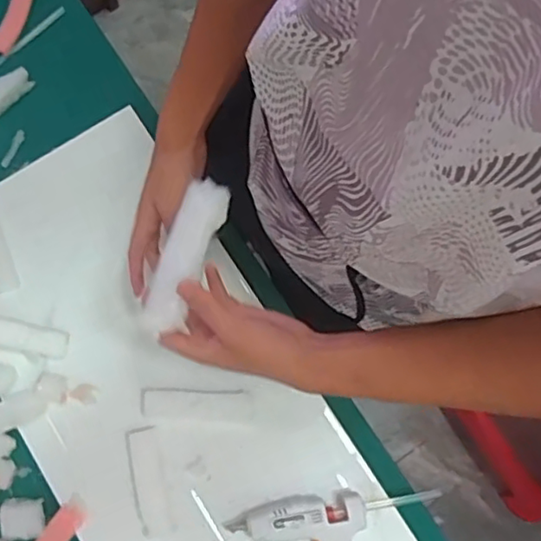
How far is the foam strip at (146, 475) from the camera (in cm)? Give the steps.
Edges: (139, 428), (159, 536)
Actual span ≈ 11.7 cm
Span in pixels = √((159 − 139)² + (536 − 428)²) = 110 px
Focal length ≈ 600 px
Depth = focal length × actual span / span in pixels = 600 × 11.7 / 110 = 63.8 cm
